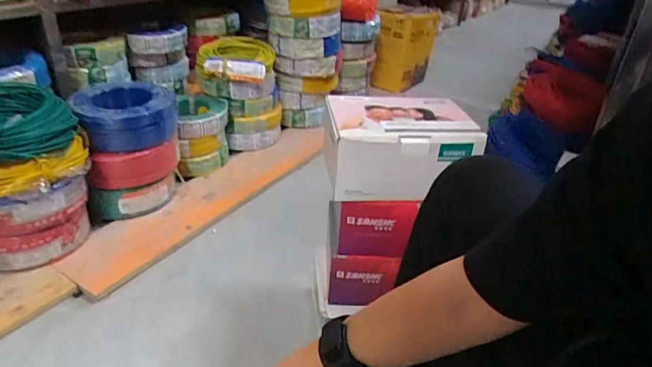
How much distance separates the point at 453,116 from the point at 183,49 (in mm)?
922

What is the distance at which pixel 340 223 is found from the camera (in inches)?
26.23

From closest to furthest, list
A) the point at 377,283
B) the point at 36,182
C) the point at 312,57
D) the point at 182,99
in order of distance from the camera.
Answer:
the point at 377,283
the point at 36,182
the point at 182,99
the point at 312,57

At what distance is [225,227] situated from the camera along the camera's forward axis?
40.13 inches

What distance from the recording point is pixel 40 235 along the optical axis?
83.6cm

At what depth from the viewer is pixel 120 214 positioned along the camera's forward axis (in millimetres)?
1010

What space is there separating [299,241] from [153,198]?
0.35m

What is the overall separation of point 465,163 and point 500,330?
0.17 meters

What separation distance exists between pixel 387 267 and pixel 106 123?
62.4 cm

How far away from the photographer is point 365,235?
0.68 meters

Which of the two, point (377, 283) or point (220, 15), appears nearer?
point (377, 283)

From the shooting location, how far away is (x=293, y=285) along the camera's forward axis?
93.1 centimetres

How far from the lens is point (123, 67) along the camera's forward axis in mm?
1164

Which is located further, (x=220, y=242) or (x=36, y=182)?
(x=220, y=242)

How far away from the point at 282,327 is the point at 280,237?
0.719 ft

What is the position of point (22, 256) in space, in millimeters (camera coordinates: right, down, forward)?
(-564, 134, 849)

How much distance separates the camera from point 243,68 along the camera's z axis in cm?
119.6

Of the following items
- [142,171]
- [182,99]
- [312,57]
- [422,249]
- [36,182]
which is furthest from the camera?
[312,57]

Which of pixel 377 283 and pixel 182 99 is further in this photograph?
pixel 182 99

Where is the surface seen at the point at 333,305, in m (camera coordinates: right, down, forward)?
(0.011, 0.194, 0.733)

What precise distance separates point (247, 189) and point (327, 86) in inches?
17.72

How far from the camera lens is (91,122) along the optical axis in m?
0.90

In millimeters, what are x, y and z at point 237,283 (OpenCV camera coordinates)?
(-176, 199, 921)
